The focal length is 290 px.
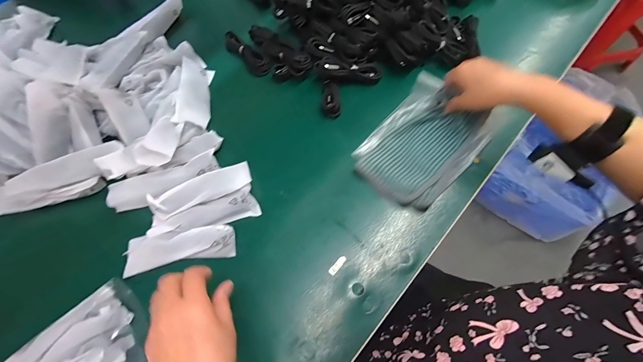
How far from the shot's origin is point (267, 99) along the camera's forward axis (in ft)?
1.766

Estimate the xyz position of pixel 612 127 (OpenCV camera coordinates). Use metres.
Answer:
(0.314, -0.057, 0.314)

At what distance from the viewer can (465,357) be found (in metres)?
0.221

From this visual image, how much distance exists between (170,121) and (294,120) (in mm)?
207

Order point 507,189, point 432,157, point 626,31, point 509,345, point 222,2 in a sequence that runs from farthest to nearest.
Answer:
point 626,31
point 507,189
point 222,2
point 432,157
point 509,345

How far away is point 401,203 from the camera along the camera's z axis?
420mm

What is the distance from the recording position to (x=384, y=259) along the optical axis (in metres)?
0.393

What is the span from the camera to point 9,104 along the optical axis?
452 mm

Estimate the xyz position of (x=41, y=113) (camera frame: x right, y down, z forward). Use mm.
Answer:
(-420, -102, 436)

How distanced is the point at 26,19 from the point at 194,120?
46.3 cm

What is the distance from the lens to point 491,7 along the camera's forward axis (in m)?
0.688

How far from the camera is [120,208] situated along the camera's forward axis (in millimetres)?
417

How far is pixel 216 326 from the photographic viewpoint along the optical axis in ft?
0.864

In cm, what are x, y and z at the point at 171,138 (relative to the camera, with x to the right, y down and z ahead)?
(-21.7, -6.1, 42.0)

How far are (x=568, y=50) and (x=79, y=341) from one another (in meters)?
0.884

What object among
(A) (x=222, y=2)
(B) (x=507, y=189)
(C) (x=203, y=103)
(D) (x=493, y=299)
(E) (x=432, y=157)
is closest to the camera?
(D) (x=493, y=299)

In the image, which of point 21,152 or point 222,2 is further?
point 222,2

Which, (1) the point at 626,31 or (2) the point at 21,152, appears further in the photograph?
(1) the point at 626,31

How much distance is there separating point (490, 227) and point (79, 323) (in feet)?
4.109

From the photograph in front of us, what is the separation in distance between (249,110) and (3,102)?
14.61 inches

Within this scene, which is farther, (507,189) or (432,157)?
(507,189)

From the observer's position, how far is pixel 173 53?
52.2 cm

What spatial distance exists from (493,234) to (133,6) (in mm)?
1351
